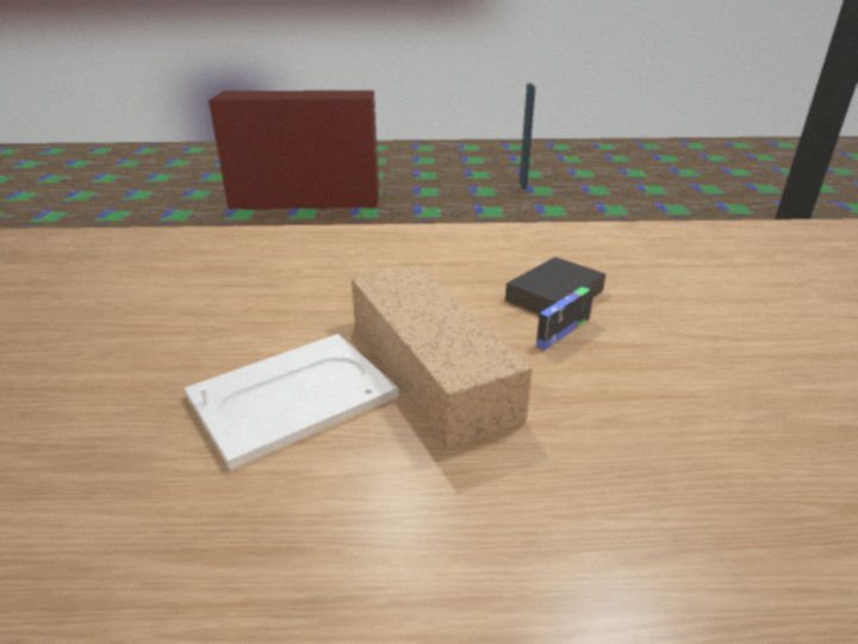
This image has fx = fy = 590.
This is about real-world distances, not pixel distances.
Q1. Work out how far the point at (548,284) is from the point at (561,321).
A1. 7.5 centimeters.

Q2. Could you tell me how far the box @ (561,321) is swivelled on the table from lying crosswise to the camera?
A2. 46°.

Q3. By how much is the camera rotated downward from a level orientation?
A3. 31°.

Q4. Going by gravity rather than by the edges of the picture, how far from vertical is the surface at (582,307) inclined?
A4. 0°.

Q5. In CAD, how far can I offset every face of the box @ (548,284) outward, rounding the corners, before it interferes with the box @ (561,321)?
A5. 1.1 centimeters.

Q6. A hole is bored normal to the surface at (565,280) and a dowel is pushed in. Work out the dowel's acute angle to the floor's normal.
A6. 0°.

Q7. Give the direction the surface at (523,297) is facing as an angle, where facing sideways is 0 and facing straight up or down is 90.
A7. 1°.

